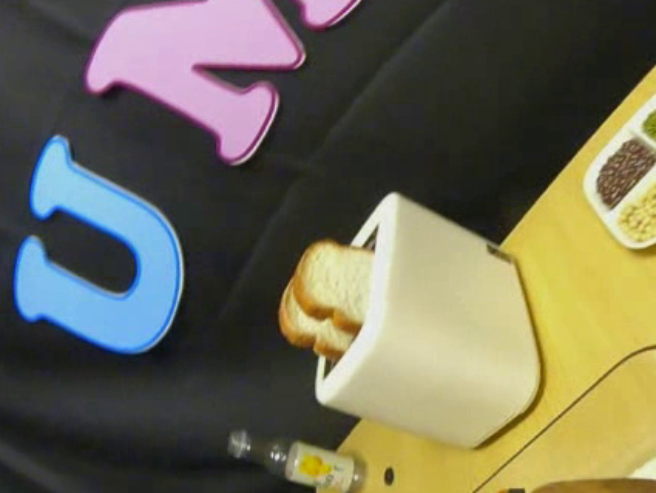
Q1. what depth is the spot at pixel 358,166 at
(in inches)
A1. About 25.1 inches.

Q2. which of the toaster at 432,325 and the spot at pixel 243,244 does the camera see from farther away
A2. The spot at pixel 243,244, I'd say.

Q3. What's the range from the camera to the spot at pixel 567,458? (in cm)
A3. I'd say 29.3 centimeters.

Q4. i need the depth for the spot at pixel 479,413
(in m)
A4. 0.375 meters or so.

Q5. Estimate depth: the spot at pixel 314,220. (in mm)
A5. About 672 millimeters from the camera.

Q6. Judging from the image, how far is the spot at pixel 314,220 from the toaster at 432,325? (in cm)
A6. Looks like 35.1 centimeters.

